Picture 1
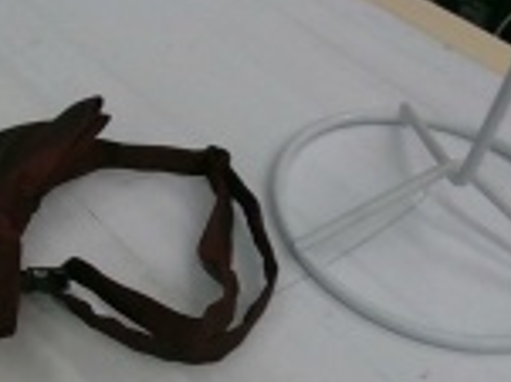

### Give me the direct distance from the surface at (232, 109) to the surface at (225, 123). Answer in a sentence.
My estimate is 0.012 m.

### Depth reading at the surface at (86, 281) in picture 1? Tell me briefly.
Roughly 0.249 m.

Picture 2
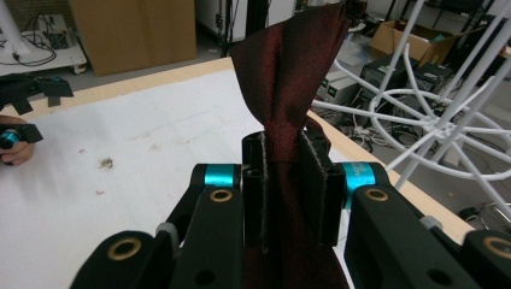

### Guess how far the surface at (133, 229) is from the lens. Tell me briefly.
0.322 m from the camera.

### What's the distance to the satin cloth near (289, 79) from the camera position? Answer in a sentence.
It's about 0.106 m away.

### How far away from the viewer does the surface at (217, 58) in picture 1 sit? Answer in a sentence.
The surface at (217, 58) in picture 1 sits about 0.389 m away.

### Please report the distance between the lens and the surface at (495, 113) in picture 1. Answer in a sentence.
That's 0.278 m.

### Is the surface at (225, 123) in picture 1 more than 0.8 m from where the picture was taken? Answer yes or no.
no

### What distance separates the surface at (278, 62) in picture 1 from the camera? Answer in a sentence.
The camera is 0.395 m from the surface at (278, 62) in picture 1.

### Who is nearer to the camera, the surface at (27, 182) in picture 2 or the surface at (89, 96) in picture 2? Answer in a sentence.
Pretty sure it's the surface at (27, 182) in picture 2.

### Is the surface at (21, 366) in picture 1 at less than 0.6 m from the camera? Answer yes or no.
yes

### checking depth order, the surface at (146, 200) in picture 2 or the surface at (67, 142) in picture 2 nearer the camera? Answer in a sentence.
It's the surface at (146, 200) in picture 2.

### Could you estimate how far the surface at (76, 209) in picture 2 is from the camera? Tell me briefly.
0.336 m.

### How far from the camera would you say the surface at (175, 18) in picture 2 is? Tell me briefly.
Maybe 1.831 m.

